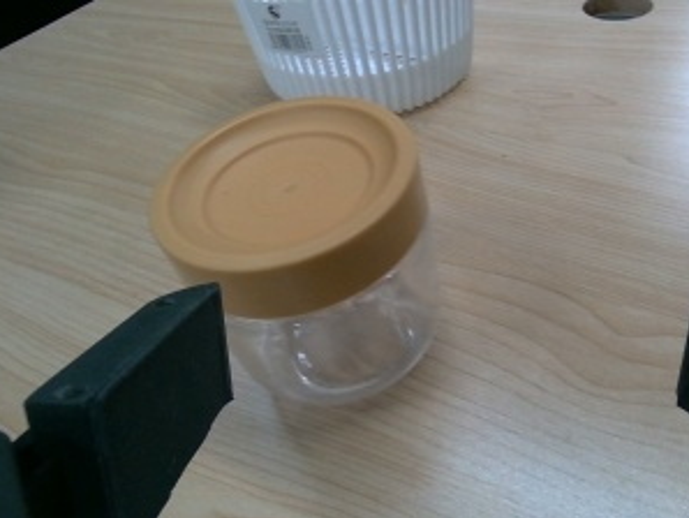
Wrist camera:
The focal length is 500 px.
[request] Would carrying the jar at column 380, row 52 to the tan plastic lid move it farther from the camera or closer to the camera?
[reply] closer
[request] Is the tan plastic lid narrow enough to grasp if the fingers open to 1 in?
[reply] no
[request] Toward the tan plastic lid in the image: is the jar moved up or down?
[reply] down
